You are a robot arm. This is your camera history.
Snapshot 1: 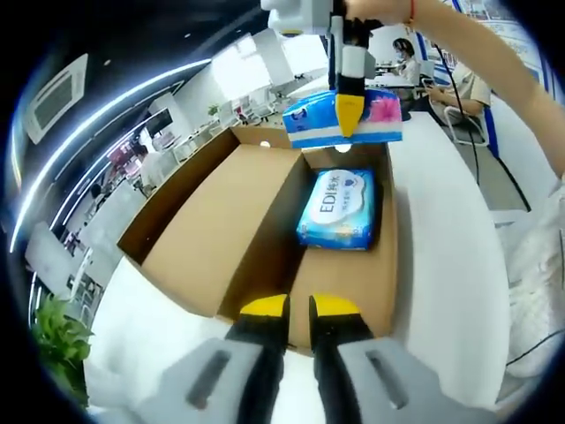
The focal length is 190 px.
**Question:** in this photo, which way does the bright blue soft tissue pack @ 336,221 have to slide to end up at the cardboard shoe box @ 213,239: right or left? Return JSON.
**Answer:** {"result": "left"}

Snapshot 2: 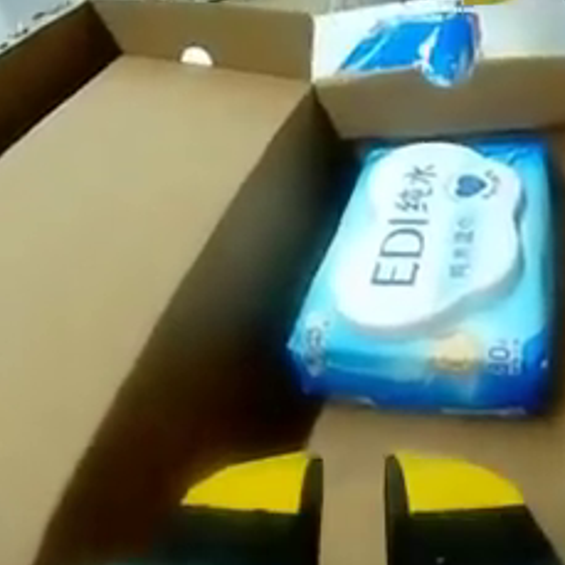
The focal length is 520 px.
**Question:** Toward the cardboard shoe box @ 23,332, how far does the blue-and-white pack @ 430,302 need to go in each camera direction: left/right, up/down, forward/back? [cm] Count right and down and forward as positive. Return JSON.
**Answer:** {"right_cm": -14.5, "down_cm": 0.9, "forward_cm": -3.2}

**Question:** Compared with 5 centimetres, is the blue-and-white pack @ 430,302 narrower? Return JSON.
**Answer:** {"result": false}

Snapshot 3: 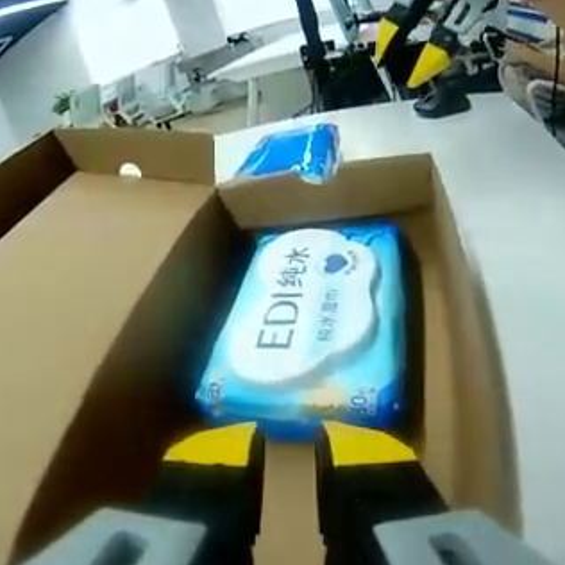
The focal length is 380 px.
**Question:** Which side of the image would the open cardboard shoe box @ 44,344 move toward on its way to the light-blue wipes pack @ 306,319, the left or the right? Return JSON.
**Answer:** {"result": "right"}

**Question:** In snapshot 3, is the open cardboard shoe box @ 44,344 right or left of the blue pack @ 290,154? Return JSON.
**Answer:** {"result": "left"}

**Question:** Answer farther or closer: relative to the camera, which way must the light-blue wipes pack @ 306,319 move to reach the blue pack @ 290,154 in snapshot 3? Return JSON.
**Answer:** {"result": "farther"}

